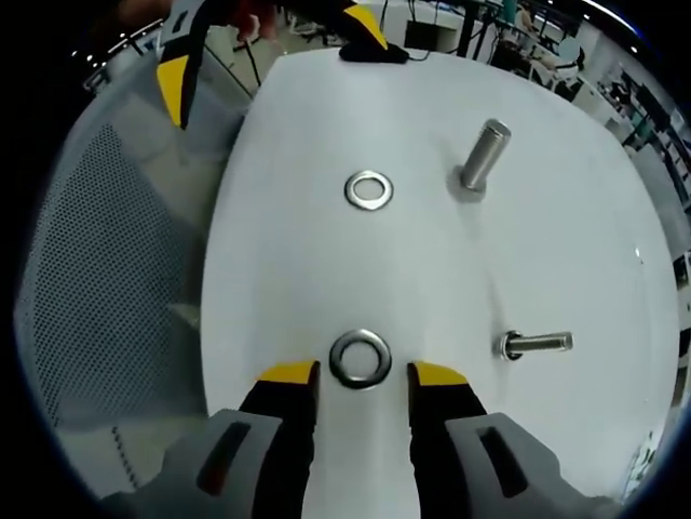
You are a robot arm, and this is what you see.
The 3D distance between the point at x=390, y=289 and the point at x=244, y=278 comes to 9.7 centimetres.
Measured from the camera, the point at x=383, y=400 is 11.6 centimetres away.
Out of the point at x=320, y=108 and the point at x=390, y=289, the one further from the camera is the point at x=320, y=108.
